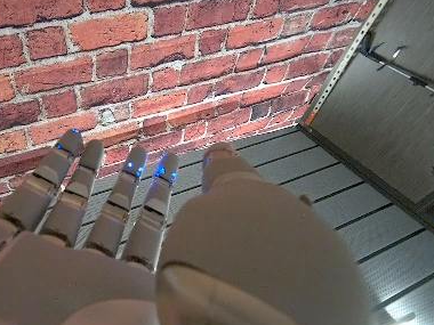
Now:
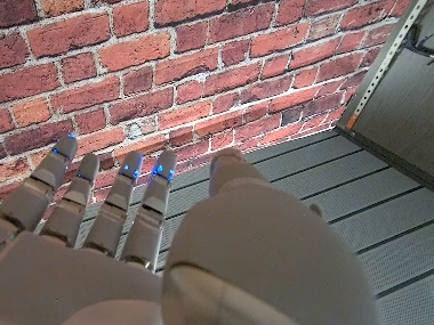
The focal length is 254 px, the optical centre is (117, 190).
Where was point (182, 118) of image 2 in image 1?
[156, 106]
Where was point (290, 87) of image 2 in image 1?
[261, 82]
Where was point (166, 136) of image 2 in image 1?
[139, 124]
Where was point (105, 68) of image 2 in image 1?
[77, 47]
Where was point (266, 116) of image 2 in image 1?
[237, 110]
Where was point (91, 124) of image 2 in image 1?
[61, 107]
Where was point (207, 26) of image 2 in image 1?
[186, 11]
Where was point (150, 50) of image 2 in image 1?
[126, 31]
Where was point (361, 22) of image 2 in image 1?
[329, 23]
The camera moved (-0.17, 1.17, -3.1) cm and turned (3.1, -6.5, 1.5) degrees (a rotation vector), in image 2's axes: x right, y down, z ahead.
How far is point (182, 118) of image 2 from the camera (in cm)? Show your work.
Same point in image 1: (156, 106)
Lens distortion: small, but non-square pixels can throw off triangulation
Depth ≈ 78.8 cm
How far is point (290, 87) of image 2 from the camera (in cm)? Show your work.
Same point in image 1: (261, 82)
Lens distortion: small, but non-square pixels can throw off triangulation
Depth ≈ 83.7 cm
